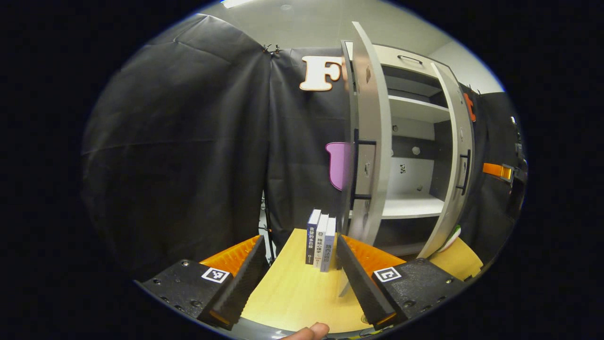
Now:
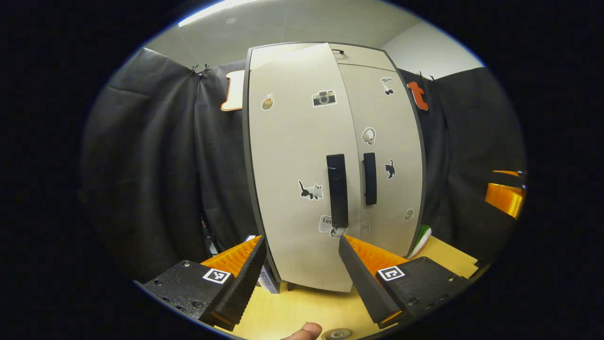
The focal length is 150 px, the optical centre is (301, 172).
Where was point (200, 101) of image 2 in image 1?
[275, 78]
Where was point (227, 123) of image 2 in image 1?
[302, 102]
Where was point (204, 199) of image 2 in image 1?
[270, 169]
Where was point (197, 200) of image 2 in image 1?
[263, 170]
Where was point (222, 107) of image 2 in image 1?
[301, 86]
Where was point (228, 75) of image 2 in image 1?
[304, 58]
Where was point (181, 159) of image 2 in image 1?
[256, 128]
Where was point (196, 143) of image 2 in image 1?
[270, 115]
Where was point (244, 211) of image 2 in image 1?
[308, 186]
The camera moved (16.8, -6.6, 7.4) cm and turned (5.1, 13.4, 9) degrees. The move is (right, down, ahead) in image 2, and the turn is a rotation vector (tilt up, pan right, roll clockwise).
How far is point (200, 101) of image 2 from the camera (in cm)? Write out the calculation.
In image 1: (275, 78)
Lens distortion: too large to triangulate
Depth by eye ≈ 64.0 cm
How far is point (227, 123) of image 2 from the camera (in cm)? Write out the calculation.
In image 1: (302, 102)
Lens distortion: too large to triangulate
Depth by eye ≈ 69.0 cm
